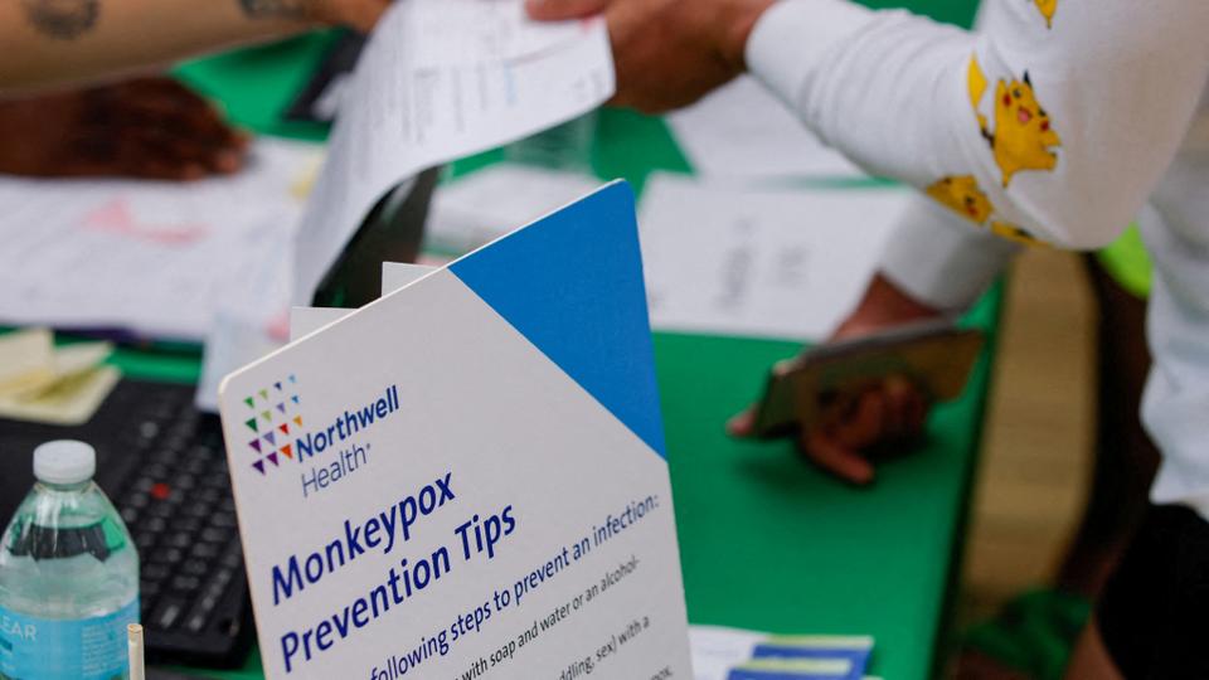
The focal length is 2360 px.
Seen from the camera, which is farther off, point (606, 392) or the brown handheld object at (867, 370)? brown handheld object at (867, 370)
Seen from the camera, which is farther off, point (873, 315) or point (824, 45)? point (873, 315)
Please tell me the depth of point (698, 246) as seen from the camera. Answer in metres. 1.72
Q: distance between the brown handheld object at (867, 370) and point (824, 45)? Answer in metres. 0.27
